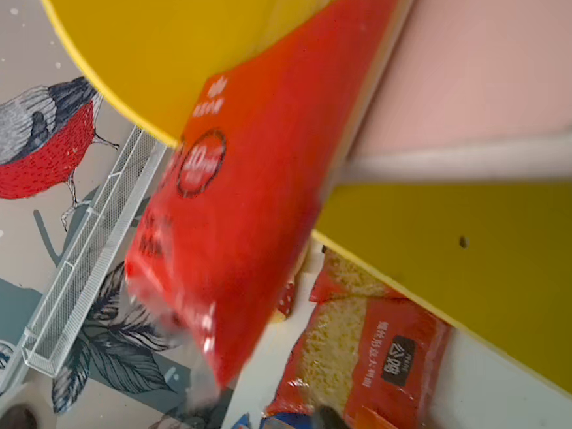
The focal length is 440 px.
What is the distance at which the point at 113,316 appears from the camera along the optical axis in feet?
2.498

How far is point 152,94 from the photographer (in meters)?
0.167

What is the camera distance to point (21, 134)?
673 mm

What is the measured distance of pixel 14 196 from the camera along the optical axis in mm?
666

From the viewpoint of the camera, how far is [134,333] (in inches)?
30.87

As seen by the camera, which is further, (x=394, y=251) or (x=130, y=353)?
(x=130, y=353)

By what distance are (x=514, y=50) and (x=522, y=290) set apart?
0.726ft

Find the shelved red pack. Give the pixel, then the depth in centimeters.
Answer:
(238, 210), 11.1 centimeters

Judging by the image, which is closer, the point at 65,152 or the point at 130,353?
the point at 65,152

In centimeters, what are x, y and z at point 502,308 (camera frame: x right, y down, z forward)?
(10.9, 4.5, 27.9)

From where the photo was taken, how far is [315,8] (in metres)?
0.122

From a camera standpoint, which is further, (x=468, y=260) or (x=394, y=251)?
(x=468, y=260)

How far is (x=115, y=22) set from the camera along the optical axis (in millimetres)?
158

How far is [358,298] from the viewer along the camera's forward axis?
2.135 feet

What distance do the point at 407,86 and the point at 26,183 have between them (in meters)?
0.735

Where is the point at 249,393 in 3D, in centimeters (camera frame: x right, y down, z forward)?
(-7.0, 28.1, 77.9)

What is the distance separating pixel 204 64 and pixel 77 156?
65.0 centimetres

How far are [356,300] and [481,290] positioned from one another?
1.262ft
